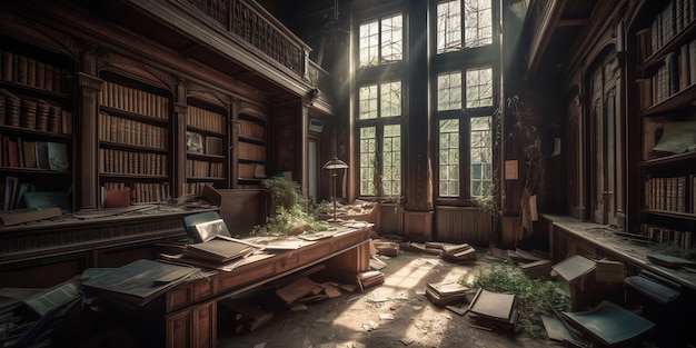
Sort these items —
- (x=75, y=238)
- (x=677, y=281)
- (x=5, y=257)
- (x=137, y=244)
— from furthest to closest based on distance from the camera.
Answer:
(x=137, y=244), (x=75, y=238), (x=5, y=257), (x=677, y=281)

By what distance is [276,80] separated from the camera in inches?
206

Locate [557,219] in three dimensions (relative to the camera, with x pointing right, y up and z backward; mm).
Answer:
(3530, -768, -4598)

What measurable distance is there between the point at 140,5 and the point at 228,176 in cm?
287

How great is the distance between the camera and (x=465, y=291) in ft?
10.9

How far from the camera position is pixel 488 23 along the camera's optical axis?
652 centimetres

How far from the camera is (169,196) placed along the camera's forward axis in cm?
421

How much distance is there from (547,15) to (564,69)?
180 cm

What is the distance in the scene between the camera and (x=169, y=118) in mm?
4285

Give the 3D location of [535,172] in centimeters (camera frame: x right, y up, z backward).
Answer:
(378, 2, -551)

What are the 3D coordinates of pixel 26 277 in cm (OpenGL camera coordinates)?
(-292, -94, -247)

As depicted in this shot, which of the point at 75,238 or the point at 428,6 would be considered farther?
the point at 428,6

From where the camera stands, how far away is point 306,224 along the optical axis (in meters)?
3.41

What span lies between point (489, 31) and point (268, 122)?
223 inches

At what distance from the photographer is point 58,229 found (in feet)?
8.59

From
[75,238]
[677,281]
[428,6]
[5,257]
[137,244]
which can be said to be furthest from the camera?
[428,6]

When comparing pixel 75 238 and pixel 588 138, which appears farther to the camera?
pixel 588 138

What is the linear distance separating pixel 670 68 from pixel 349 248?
3.52m

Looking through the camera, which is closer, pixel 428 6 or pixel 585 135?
pixel 585 135

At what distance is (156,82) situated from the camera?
4.03 meters

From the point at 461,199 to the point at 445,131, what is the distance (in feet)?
5.69

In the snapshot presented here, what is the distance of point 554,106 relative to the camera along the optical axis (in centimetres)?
548

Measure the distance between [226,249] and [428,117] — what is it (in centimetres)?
567
